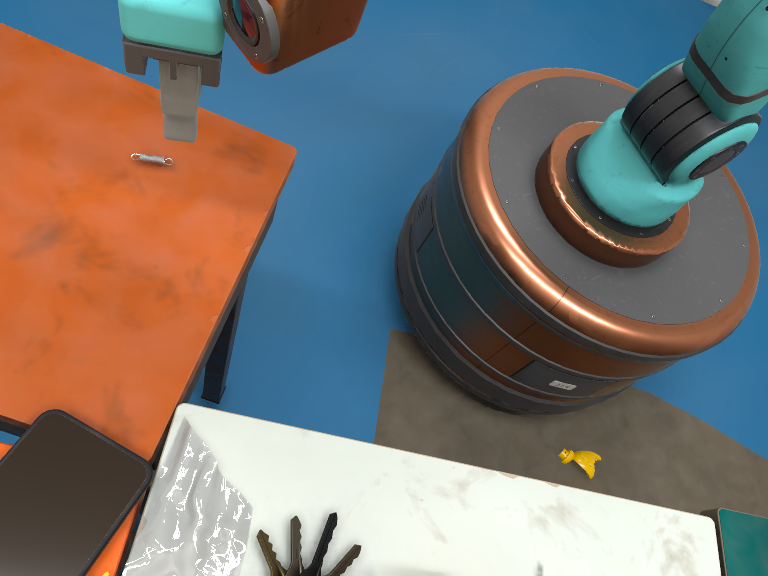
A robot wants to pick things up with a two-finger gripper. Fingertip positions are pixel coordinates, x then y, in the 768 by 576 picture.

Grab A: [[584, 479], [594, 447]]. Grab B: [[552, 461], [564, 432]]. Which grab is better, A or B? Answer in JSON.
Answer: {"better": "A", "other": "slips"}

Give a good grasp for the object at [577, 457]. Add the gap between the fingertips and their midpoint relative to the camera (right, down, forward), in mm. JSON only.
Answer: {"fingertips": [[564, 443], [591, 479]], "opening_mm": 89, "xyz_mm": [410, 366, 1268]}

